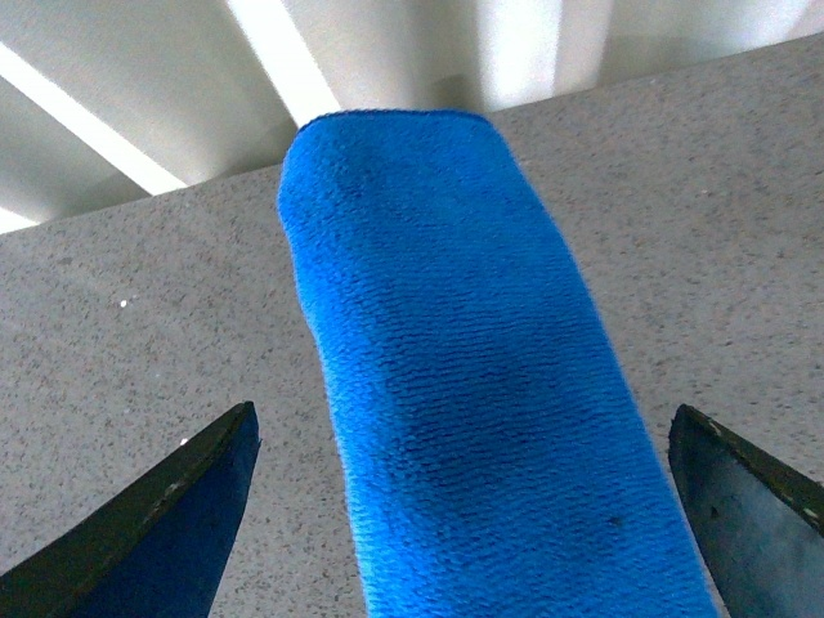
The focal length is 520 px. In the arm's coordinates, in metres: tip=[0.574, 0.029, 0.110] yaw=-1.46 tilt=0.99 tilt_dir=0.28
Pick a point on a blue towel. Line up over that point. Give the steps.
Blue towel: pixel (507, 489)
Where the gripper would land: (476, 457)
Error right in the image: about 0.007 m
Error up in the image: about -0.007 m
Image right, in the arm's axes = (cos(yaw), sin(yaw)) = (cos(-1.46), sin(-1.46)) = (0.111, -0.994)
Image up, in the arm's axes = (-sin(yaw), cos(yaw)) = (0.994, 0.111)
Move = error right * image right + error up * image up = 0.007 * (0.111, -0.994) + (-0.007) * (0.994, 0.111) = (-0.006, -0.008) m
Goal = tip + move = (0.574, 0.029) + (-0.006, -0.008) = (0.568, 0.021) m
Distance to move = sqrt((-0.006)^2 + (-0.008)^2) = 0.010 m
Lined up before moving (within 0.02 m)? 0.010 < 0.02, so yes
